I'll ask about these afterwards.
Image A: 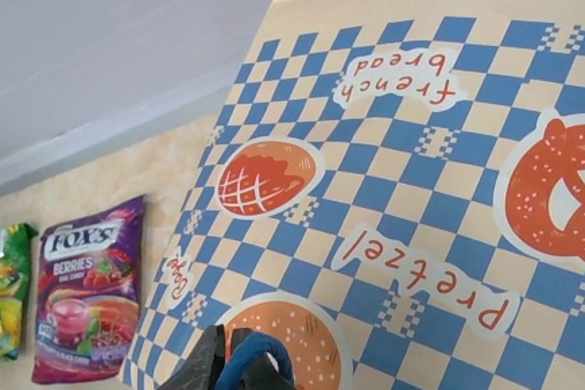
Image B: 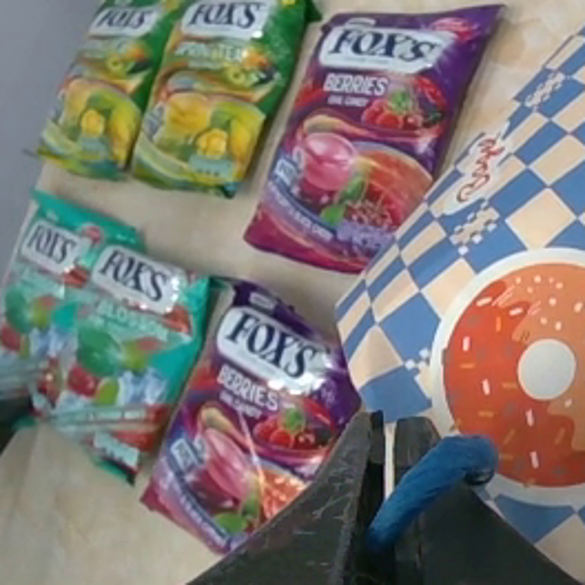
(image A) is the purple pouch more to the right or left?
Left.
